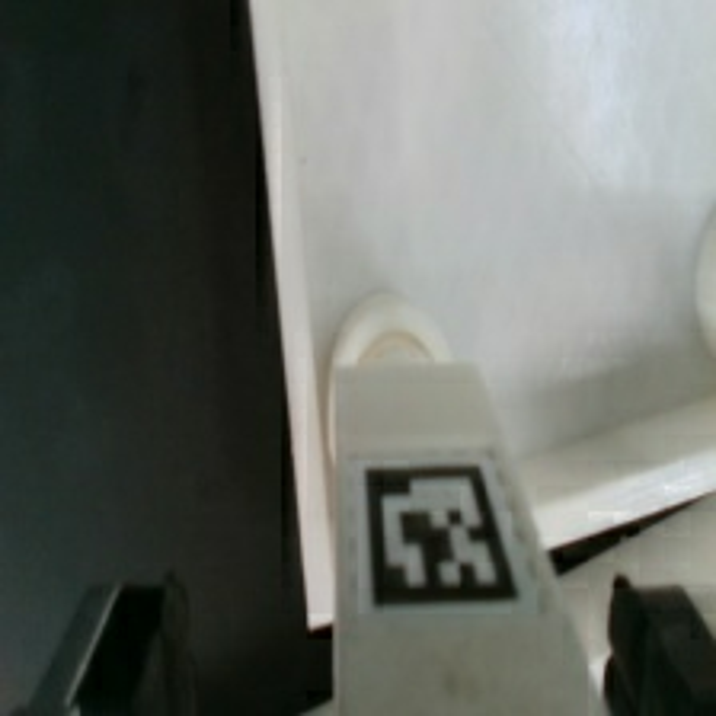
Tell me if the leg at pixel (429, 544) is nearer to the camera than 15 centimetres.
yes
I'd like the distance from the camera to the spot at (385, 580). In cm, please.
7.2 centimetres
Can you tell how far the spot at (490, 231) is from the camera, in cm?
15.4 centimetres
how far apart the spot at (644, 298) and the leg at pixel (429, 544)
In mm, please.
118 millimetres
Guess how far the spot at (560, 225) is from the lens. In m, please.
0.156 metres
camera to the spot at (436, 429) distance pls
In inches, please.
3.7 inches
